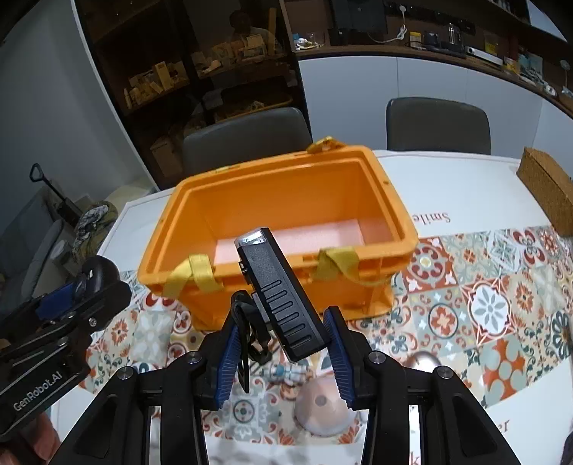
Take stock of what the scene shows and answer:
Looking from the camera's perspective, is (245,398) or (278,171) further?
(278,171)

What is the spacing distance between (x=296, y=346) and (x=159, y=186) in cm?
133.5

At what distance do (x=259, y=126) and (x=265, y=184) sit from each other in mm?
353

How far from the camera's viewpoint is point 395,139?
0.543 metres

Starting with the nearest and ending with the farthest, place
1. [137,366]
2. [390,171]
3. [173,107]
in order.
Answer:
1. [137,366]
2. [390,171]
3. [173,107]

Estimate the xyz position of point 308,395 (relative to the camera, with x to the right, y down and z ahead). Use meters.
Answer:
(0.025, 0.178, 0.213)

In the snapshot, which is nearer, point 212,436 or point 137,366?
point 212,436

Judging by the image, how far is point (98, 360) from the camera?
0.992ft

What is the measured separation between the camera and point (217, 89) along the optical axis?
118.9cm

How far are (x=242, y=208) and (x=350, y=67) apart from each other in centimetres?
75.4

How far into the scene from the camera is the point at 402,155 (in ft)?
1.766

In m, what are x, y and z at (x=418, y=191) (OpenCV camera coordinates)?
(0.279, -0.092, 0.441)

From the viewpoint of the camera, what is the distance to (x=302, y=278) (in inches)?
8.58

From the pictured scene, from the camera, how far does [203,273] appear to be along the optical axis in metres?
0.204

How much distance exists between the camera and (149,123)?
3.416 feet

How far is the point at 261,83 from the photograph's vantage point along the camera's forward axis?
3.700 ft

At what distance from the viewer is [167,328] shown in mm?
336

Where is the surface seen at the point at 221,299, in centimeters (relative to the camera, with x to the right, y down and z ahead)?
(-7.5, 7.7, 25.8)

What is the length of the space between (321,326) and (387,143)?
599mm

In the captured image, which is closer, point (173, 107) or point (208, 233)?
point (208, 233)

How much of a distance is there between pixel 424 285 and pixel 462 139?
52.3cm

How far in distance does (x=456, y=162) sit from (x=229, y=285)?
0.626 meters

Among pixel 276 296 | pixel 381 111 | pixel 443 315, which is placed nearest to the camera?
pixel 276 296
